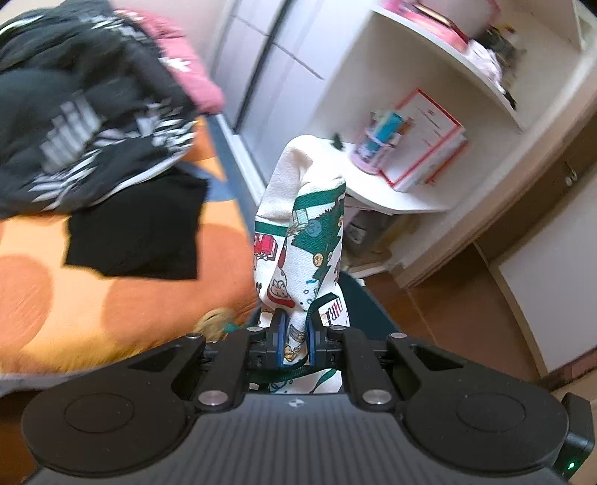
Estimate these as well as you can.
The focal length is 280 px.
Q1. From the camera's point of view, which is nearer: the point at (494,138) or the point at (90,66)?
A1. point at (90,66)

Q2. Say which is more distant from the camera: the point at (353,334) or the point at (189,124).
A2. point at (189,124)

Q3. The point at (114,308) is how far from the camera? (in mm)
A3. 323

Q4. Range to the point at (118,58)? (in mm)
A4. 307

Q5. Give me the range from the camera to the point at (103,144). (in mm)
A5. 361

Q6. Can you estimate how far the point at (103,144) is from the point at (189,124)? (in mm)
A6. 162

Q7. I'm wondering how far the point at (353,334) is from the point at (90,66). (in mm)
A7. 520

Q8. Estimate how far the point at (118,58) lies from the point at (114,308) in the physical scene. (in mm)
A8. 397

